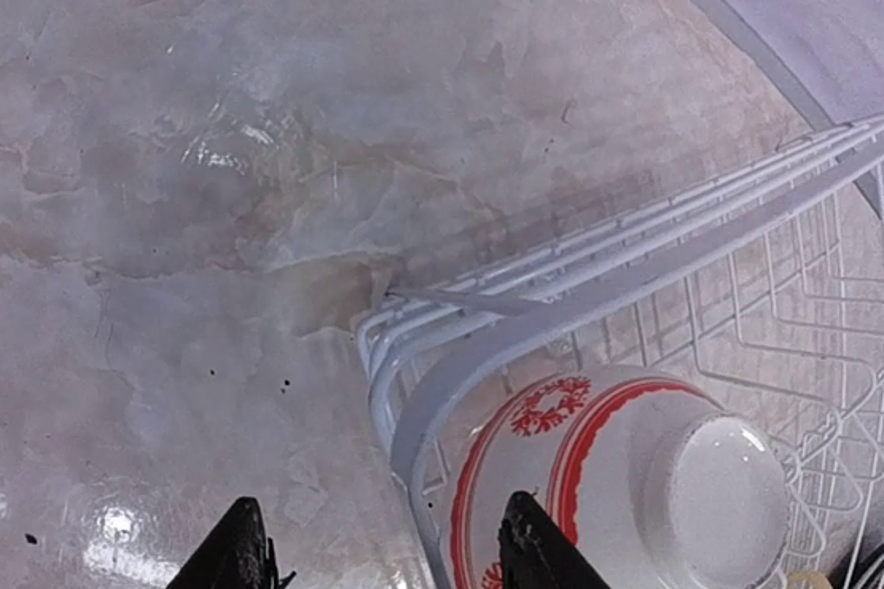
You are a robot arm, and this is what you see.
Determine the left-right offset of the bowl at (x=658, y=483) from the fingertips. Answer in millimetres.

64 mm right to line up with the bowl.

How far ahead of the fingertips is the bowl, measured along the gripper's pointing direction in millimetres?

About 12 mm along the axis.

